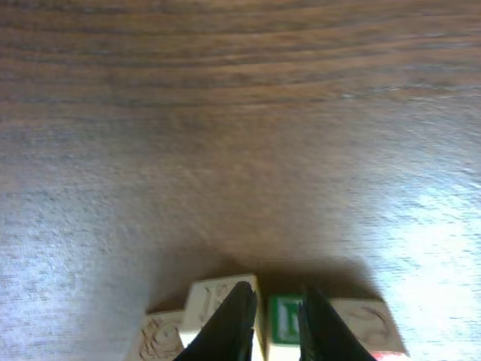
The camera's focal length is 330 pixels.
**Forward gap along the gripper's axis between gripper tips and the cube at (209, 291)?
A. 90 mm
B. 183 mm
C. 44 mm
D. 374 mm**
C

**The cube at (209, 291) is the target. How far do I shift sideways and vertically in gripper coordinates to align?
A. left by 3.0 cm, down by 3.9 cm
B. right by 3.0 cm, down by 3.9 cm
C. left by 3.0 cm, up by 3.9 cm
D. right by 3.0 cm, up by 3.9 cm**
A

